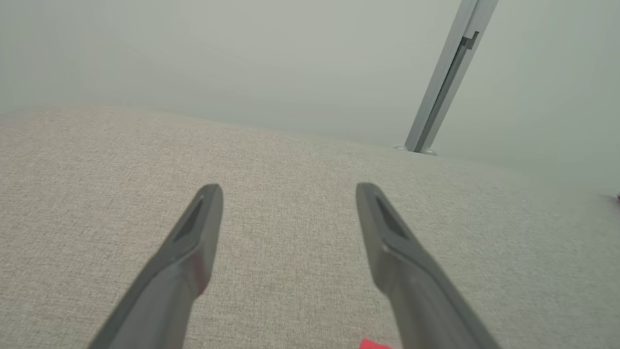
Q1. Depth estimate for the surface at <389, 96>, please. Answer in meters. Answer in JSON.
A1. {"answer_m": 0.704}

Q2. The surface at <43, 319> and the surface at <389, 96>: distance? Answer in meters. Answer in JSON.
A2. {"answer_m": 0.652}

Q3. Taking 0.45 meters as the threshold, is the surface at <43, 319> beyond it from the camera? Answer in JSON.
A3. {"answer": false}

Q4. So how far away from us is the surface at <501, 213> in this picture? Answer in meters. Answer in JSON.
A4. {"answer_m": 0.358}

